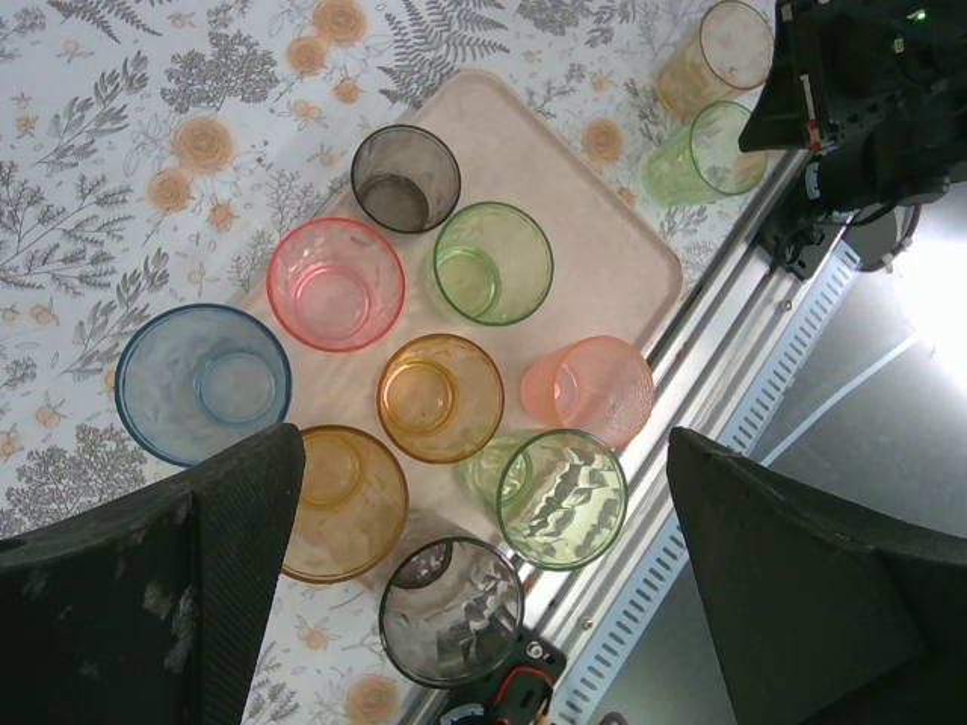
Give me the range from the camera to the tray at column 615, row 287.
=> 516 millimetres.
Relative to where the hand is now, is the tray at column 615, row 287 left or right?
=> Right.
